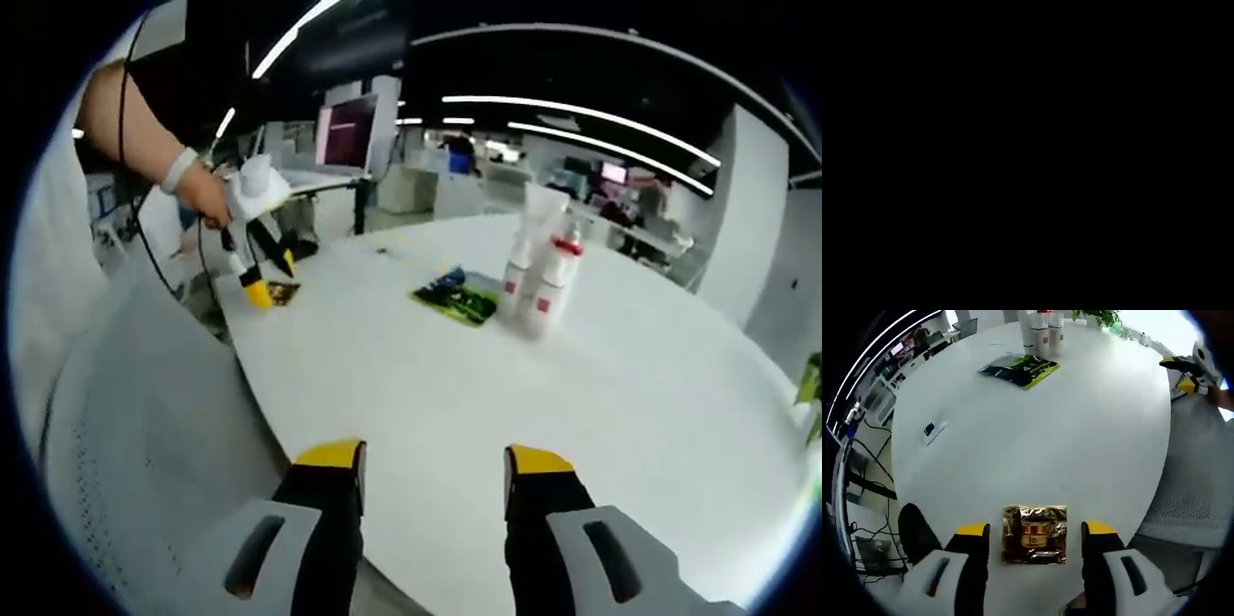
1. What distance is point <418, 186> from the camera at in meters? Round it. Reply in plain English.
I'd say 3.33 m.
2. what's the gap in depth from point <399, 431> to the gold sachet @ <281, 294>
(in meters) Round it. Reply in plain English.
The gold sachet @ <281, 294> is 0.15 m farther back.
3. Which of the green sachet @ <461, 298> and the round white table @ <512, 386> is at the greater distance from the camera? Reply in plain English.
That would be the green sachet.
